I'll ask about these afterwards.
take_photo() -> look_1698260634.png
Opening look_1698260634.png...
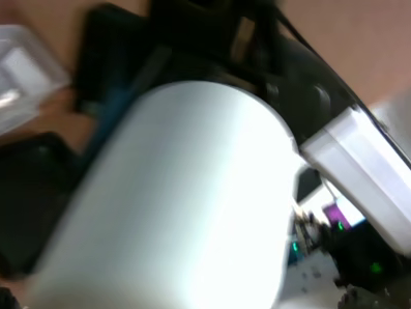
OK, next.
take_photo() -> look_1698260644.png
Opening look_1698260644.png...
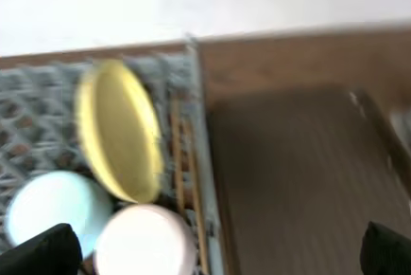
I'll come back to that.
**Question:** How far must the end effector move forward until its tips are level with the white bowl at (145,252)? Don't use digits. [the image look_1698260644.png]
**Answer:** Seventeen centimetres.

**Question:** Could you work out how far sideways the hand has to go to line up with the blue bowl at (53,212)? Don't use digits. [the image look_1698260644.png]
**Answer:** Left by nineteen centimetres.

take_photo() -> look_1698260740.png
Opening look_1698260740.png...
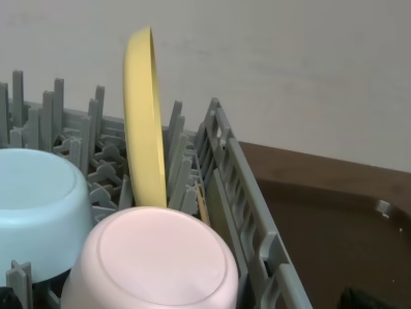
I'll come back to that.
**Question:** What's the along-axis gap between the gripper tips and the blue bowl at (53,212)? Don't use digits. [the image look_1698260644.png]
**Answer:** Twenty centimetres.

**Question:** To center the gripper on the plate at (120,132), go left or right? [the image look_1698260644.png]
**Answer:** Left.

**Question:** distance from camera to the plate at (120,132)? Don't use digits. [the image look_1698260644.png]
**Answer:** Forty-one centimetres.

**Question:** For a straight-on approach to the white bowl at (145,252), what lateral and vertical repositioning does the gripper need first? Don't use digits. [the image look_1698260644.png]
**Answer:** Left by eight centimetres / down by nineteen centimetres.

